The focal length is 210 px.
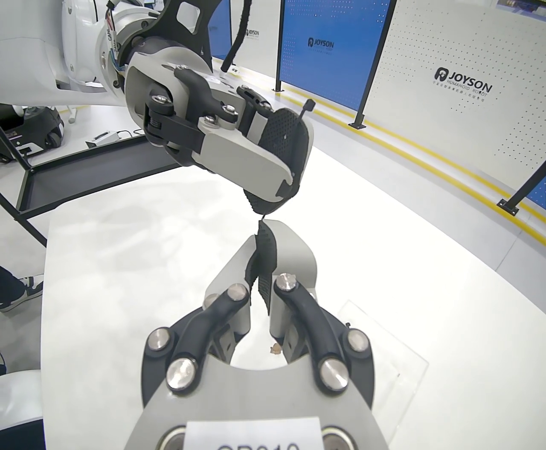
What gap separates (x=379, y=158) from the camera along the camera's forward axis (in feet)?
5.561

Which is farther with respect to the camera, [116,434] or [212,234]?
[212,234]

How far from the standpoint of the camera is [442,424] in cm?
17.9

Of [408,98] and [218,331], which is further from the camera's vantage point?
[408,98]

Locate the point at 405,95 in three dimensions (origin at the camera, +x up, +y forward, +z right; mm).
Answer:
(774, 1139, 844)

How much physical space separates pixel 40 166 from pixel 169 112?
1.113 meters

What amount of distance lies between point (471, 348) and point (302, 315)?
0.299 metres

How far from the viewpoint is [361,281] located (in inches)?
10.99

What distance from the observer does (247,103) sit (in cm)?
13.2

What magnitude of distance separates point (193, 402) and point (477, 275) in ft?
1.368

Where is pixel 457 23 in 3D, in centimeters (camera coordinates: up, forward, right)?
(93.7, 78.9, 89.7)

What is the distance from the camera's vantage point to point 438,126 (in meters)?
1.079

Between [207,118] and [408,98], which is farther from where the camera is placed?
[408,98]

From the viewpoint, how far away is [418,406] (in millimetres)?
191

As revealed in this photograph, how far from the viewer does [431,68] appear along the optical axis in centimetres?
96.7

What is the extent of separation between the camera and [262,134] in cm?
12.1

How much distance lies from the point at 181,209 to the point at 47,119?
2.050 meters
